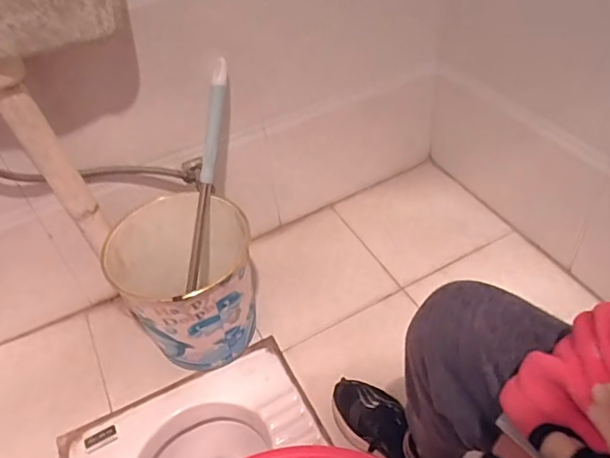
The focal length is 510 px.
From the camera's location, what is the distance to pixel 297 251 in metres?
1.192

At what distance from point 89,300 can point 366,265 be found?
62.1 cm

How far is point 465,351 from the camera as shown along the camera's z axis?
16.45 inches

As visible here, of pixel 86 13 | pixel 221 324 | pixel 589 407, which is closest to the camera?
pixel 589 407

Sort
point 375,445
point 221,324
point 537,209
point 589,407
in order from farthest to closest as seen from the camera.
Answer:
point 537,209 > point 221,324 > point 375,445 > point 589,407

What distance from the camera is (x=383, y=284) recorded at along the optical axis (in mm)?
1136

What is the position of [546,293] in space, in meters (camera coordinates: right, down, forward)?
(0.527, 0.141, 1.111)

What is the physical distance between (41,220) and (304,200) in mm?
608

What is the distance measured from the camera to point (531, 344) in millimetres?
415

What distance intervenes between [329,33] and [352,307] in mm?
569

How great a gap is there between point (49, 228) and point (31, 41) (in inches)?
16.70

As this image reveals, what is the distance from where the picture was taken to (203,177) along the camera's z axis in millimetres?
959

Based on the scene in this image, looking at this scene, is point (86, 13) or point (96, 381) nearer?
point (86, 13)

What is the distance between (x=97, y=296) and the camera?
112.1 centimetres

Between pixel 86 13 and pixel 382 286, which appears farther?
pixel 382 286

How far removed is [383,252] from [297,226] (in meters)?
0.219

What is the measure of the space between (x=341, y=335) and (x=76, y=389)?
531 millimetres

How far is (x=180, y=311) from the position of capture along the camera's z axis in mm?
829

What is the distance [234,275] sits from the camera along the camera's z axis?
849 mm

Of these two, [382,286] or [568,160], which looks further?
[382,286]

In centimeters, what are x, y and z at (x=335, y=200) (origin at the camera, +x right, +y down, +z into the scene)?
(8.0, -7.5, 135.7)

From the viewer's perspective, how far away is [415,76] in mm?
1181

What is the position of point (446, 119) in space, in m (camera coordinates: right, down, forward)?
(0.358, -0.276, 1.283)
